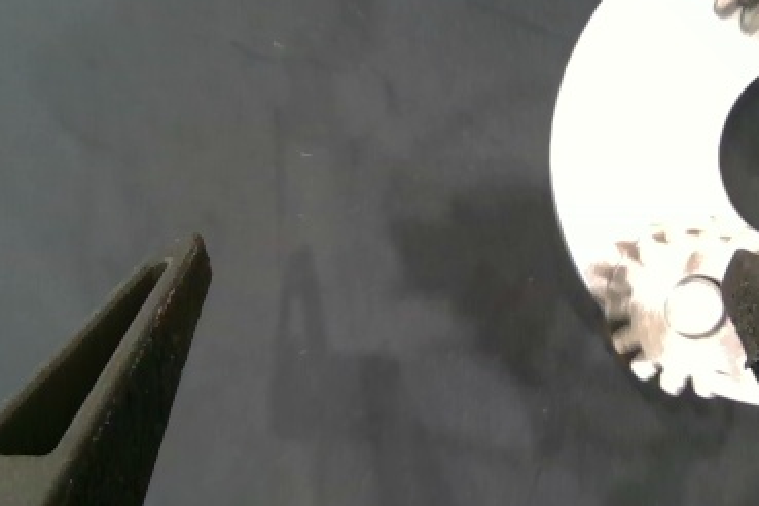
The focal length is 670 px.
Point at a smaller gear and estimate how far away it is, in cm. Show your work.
Location: (655, 286)
Opposite edges: (665, 229), (676, 393)
Size in pixels = √((676 − 665)² + (393 − 229)²) = 164 px
Physical size ≈ 4.3 cm
Depth = focal length × physical size / size in pixels = 670 × 4.3 / 164 = 17.6 cm
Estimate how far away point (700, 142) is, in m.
0.175
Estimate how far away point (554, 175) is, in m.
0.178
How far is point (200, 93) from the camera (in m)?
0.192
